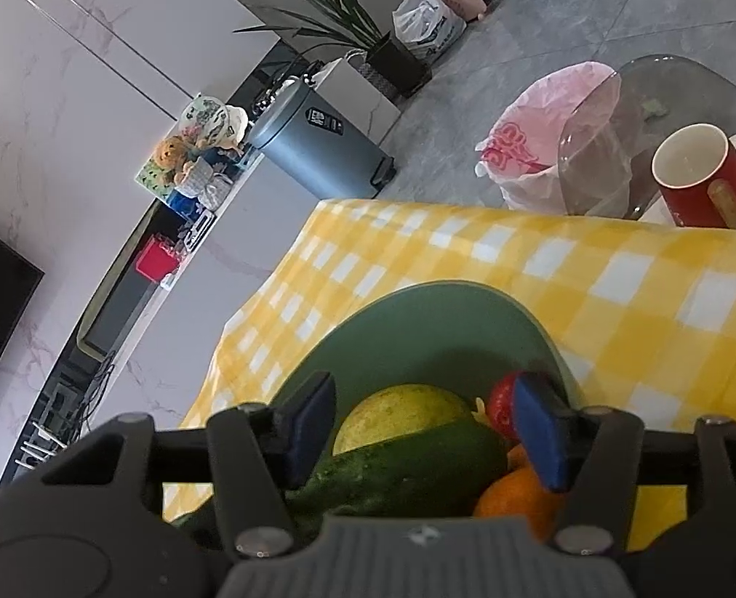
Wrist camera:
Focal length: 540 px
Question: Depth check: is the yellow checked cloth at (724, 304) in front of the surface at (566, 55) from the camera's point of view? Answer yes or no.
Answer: yes

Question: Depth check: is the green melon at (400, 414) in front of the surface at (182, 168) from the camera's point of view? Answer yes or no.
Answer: yes

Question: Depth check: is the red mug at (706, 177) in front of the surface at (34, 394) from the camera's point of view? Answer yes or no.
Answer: yes

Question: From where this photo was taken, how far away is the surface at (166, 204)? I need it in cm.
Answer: 181 centimeters

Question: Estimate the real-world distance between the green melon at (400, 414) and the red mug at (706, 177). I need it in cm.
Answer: 34 centimeters

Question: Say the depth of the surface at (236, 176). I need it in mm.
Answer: 1800 millimeters

